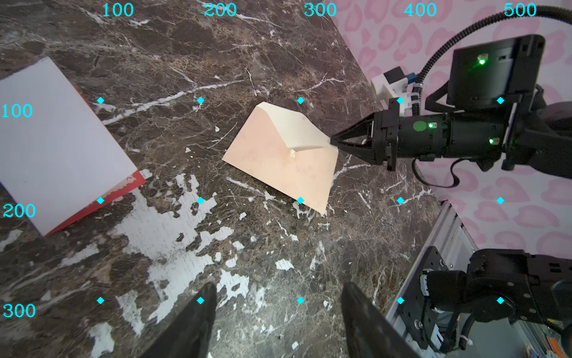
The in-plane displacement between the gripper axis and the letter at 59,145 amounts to 19.4 centimetres to the left and 3.2 centimetres up.
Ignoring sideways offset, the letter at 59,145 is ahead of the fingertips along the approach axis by 11.3 centimetres.
